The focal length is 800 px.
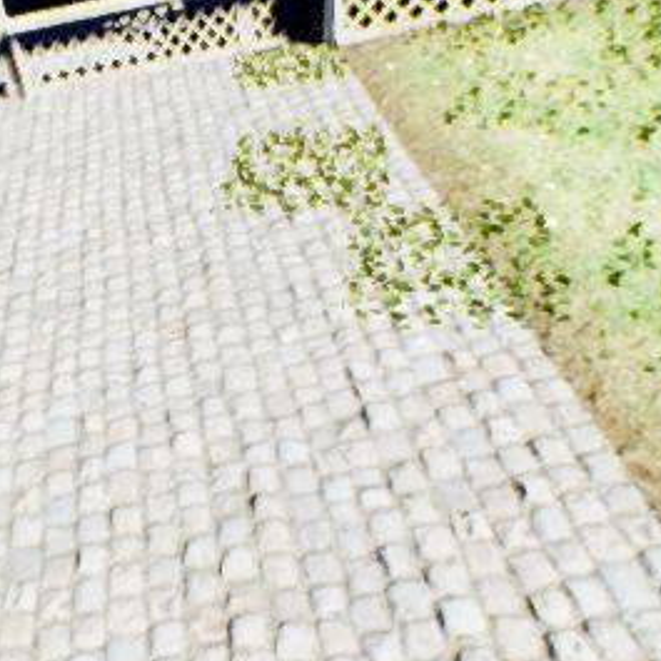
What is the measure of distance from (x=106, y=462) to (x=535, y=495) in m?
2.52

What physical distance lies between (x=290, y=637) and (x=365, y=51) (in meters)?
7.62

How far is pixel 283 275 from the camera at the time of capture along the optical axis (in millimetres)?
6446

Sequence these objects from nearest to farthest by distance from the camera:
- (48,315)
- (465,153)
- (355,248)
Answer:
(48,315) < (355,248) < (465,153)

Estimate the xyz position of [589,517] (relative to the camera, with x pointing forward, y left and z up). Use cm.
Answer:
(462, -130, -100)

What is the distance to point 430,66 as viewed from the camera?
30.8 feet

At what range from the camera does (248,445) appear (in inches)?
199

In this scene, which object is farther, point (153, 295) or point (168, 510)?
point (153, 295)

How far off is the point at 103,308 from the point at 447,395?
274cm

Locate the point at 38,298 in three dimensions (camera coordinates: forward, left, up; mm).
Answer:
(6376, 2463, 273)

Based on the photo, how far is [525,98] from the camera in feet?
28.1

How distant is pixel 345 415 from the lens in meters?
5.23

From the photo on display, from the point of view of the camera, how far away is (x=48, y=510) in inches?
183

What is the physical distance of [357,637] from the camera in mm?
4047

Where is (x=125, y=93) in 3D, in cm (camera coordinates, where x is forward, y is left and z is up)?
(958, 254, 291)

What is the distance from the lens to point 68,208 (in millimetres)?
7507

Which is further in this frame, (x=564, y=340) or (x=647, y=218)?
(x=647, y=218)

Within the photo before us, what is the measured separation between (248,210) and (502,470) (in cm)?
348

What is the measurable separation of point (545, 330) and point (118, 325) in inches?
119

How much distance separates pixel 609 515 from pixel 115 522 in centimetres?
269

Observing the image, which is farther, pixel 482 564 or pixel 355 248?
pixel 355 248

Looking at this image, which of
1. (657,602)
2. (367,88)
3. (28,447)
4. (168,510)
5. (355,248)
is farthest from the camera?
(367,88)

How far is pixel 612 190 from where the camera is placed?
712 cm
